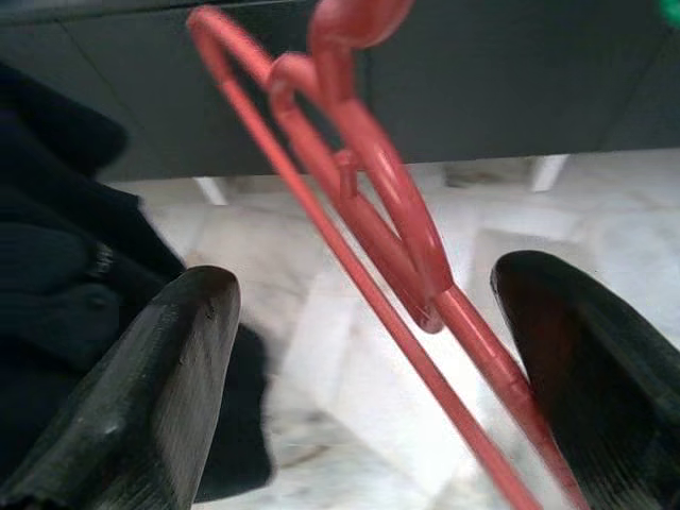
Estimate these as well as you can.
The depth of the spot at pixel (216, 294) is 3.3 in.
The segment joining the spot at pixel (64, 52) and the spot at pixel (413, 220) has a length of 25.9 in.
Looking through the camera, the spot at pixel (185, 224) is about 38.4 in away.
The distance from the spot at pixel (318, 388) to the spot at pixel (185, 224) is 18.9 in.
The segment joining the spot at pixel (549, 240) and the spot at pixel (216, 294) has a length of 36.3 in.
The depth of the spot at pixel (413, 220) is 3.7 in.
The spot at pixel (549, 240) appears at a camera distance of 34.9 in.
